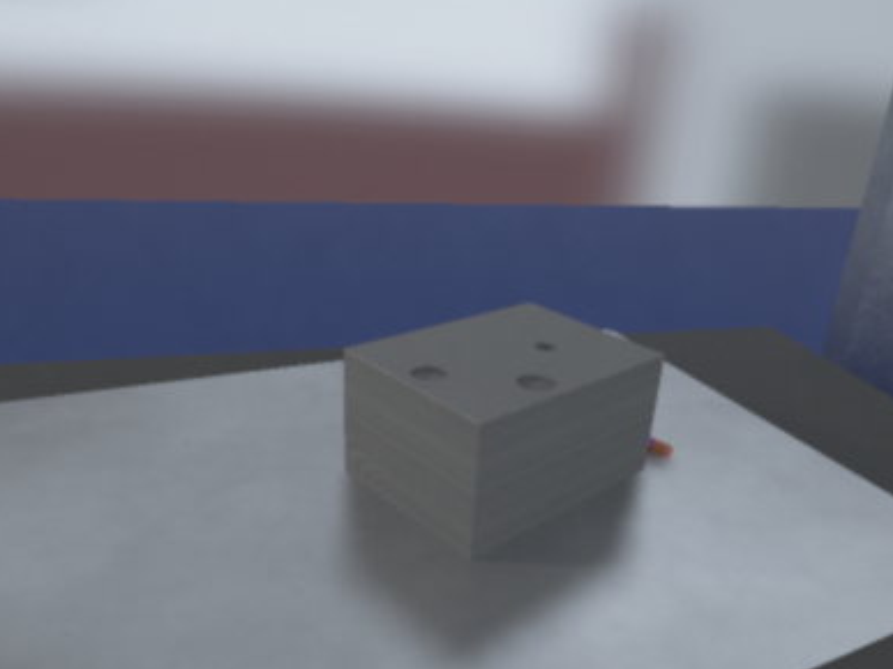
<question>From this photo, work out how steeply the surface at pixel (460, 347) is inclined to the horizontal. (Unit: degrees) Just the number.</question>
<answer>0</answer>
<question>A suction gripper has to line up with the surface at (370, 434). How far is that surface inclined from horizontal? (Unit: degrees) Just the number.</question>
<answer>90</answer>
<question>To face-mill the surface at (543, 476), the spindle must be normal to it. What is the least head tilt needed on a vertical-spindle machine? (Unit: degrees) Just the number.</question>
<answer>90</answer>
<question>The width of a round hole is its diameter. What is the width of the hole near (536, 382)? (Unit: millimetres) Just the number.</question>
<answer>21</answer>
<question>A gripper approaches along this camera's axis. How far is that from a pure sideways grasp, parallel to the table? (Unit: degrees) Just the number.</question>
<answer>21</answer>
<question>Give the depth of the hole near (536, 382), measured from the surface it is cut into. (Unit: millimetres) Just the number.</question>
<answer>3</answer>
